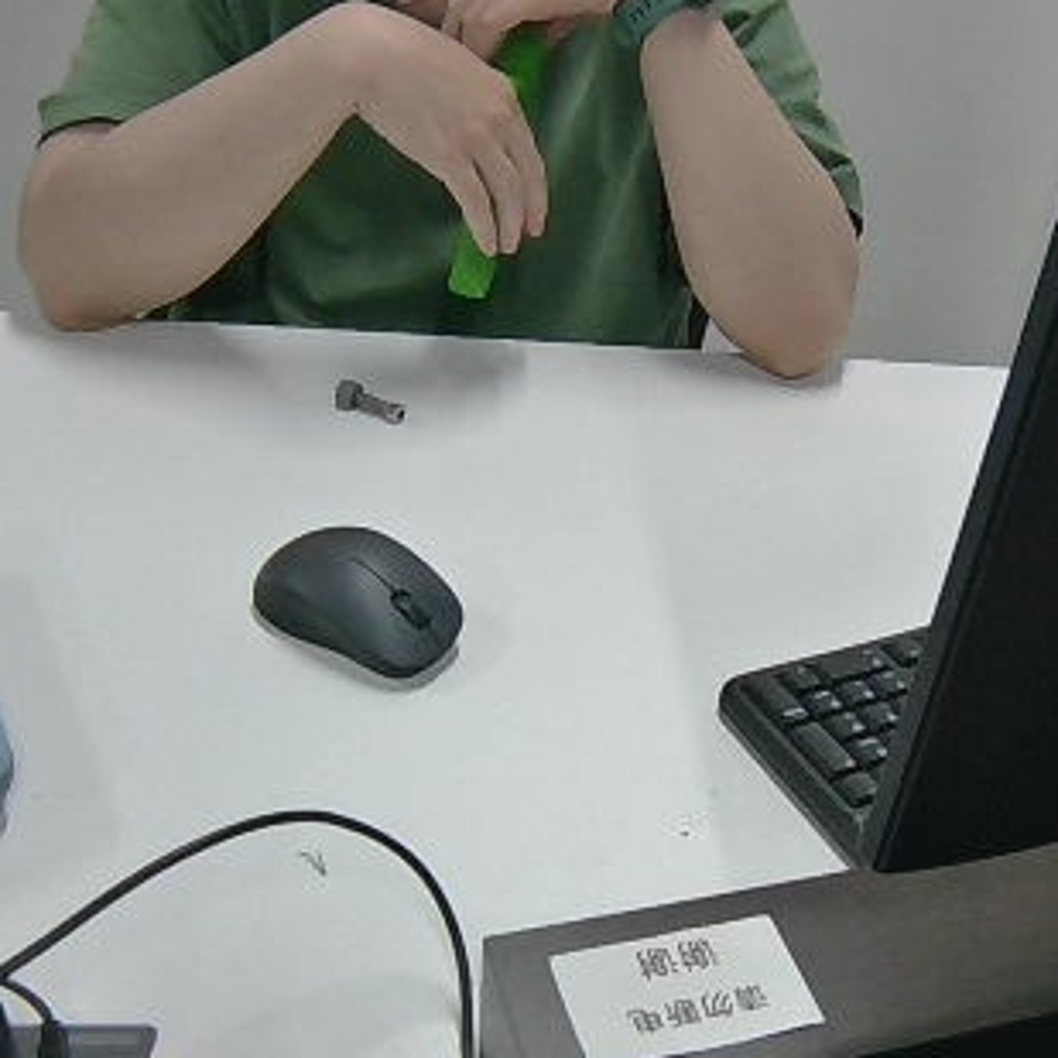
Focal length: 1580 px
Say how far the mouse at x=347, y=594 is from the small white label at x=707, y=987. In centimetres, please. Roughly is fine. around 31 centimeters
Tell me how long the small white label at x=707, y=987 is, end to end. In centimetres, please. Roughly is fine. around 8 centimeters
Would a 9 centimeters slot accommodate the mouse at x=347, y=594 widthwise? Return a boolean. true
